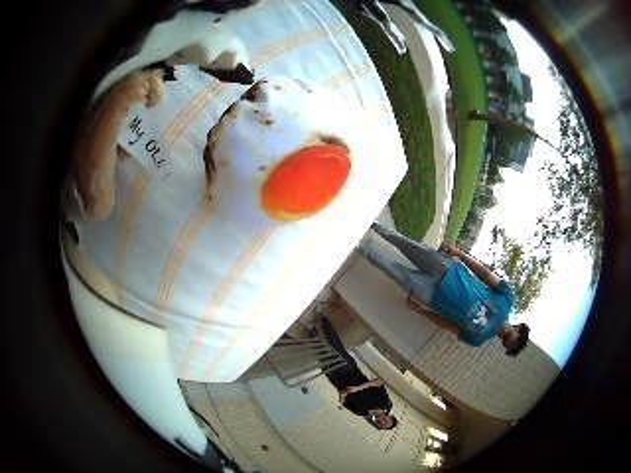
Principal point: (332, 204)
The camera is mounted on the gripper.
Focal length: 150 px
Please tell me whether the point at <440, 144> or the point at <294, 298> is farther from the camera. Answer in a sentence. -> The point at <440, 144> is further away.
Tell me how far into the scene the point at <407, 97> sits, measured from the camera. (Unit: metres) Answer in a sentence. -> It's about 1.155 m away.
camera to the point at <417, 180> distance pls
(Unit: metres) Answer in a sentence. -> I'd say 1.896 m.
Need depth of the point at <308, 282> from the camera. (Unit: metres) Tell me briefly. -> 0.228 m from the camera.
